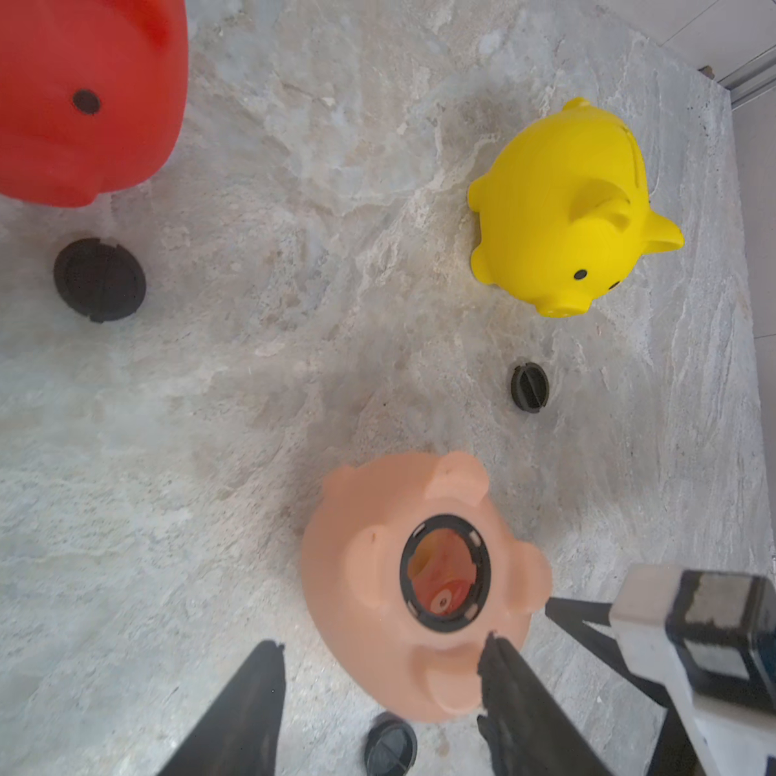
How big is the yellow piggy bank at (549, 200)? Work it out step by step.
Physical size ≈ 10.8 cm
Opposite edges: (510, 141), (610, 289)
Size in the image = sqrt((610 - 510)^2 + (289 - 141)^2) = 179 px
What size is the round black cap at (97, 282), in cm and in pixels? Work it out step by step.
Physical size ≈ 3.4 cm
Opposite edges: (77, 311), (122, 247)
Size in the image = sqrt((122 - 77)^2 + (311 - 247)^2) = 78 px
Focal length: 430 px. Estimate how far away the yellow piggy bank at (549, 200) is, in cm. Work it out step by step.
Depth = focal length * physical size / size in the image = 430 * 10.8 / 179 = 25.9 cm
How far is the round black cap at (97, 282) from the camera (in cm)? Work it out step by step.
Depth = focal length * physical size / size in the image = 430 * 3.4 / 78 = 18.7 cm
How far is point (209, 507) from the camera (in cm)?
21.7
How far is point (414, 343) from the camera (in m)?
0.285
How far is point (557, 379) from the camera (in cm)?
35.7
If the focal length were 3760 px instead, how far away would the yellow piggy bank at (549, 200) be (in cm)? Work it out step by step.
Depth = focal length * physical size / size in the image = 3760 * 10.8 / 179 = 226.9 cm
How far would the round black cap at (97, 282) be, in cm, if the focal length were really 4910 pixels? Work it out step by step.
Depth = focal length * physical size / size in the image = 4910 * 3.4 / 78 = 214.0 cm
